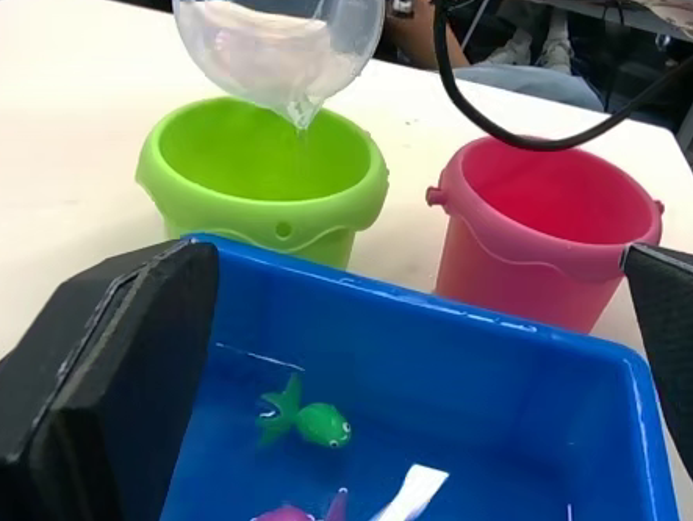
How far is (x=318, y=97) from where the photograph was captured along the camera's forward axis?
309mm

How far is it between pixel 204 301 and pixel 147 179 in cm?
19.9

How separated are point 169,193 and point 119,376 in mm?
212

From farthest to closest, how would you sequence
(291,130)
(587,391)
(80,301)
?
(291,130) > (587,391) > (80,301)

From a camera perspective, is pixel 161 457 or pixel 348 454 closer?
pixel 161 457

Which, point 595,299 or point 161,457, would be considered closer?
point 161,457

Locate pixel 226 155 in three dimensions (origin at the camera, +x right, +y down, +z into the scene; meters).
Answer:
(-0.065, -0.056, 0.337)

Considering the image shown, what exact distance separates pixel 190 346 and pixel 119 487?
0.078 ft

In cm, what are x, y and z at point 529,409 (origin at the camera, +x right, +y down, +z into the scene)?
(7.4, 6.1, 24.6)

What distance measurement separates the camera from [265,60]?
0.972 feet

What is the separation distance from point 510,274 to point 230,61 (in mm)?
166

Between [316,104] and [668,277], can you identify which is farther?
[316,104]

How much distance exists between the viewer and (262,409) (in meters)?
0.27

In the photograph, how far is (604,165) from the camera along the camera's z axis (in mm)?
312

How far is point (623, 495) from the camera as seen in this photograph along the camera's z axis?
0.20 m

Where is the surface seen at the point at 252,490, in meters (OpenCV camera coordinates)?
(-0.034, 0.086, 0.236)

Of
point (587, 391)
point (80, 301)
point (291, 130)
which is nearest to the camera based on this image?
point (80, 301)

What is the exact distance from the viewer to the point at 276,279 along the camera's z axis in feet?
0.81

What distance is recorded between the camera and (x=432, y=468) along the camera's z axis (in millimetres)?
253

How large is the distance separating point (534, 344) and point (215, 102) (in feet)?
0.67

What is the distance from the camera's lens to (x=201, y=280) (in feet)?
0.30

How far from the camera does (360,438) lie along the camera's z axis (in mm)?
261

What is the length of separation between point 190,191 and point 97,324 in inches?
7.89
